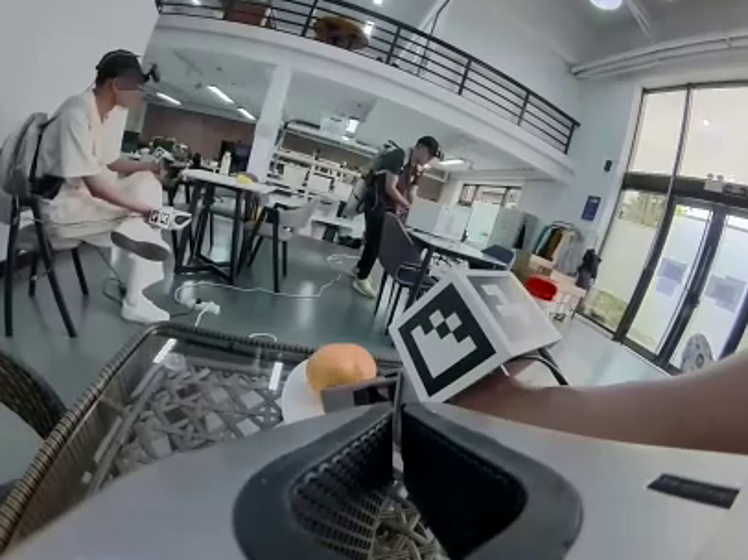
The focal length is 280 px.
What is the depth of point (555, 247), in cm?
410.4
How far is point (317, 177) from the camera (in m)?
3.732
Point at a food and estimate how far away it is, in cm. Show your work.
Pixel: (336, 365)
Edges: (307, 371), (371, 357)
Span in the image = sqrt((371 - 307)^2 + (371 - 357)^2) = 66 px
True span ≈ 6.9 cm
Depth = focal length * true span / span in the image = 280 * 6.9 / 66 = 29.3 cm
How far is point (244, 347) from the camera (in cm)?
36.7
